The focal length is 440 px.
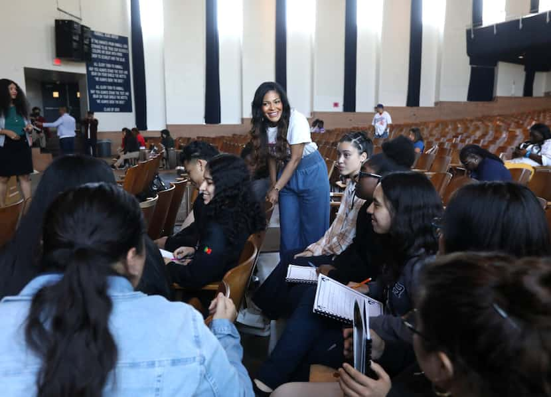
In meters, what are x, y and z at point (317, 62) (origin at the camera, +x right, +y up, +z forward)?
(1.38, 4.47, 14.45)

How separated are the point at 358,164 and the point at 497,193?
156 cm

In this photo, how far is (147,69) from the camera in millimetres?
12164

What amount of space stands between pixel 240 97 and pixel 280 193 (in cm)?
1111

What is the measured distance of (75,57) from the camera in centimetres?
945

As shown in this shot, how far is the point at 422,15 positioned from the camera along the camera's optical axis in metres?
15.5

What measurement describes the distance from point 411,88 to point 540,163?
39.1ft

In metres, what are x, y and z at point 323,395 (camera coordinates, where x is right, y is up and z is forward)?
(0.14, -0.57, 1.29)

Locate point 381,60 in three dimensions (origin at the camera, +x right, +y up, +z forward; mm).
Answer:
(3667, 4794, 15289)

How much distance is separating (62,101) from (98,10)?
243cm

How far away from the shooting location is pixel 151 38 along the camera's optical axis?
12016mm

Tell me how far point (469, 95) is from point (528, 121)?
214 inches

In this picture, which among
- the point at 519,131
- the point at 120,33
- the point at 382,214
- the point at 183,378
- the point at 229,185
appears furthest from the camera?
the point at 120,33

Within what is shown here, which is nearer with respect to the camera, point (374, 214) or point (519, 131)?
point (374, 214)

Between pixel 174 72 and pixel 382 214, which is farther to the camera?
pixel 174 72

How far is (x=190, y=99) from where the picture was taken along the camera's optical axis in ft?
42.5

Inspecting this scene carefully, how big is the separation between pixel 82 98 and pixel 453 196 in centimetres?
1118

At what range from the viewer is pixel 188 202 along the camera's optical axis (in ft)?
14.9

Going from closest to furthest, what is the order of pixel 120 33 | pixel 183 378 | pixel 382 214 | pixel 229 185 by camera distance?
1. pixel 183 378
2. pixel 382 214
3. pixel 229 185
4. pixel 120 33

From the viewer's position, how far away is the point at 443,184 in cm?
376

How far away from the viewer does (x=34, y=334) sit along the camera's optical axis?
2.33ft

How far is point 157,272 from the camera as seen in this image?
1.45 m

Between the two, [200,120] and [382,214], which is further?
[200,120]
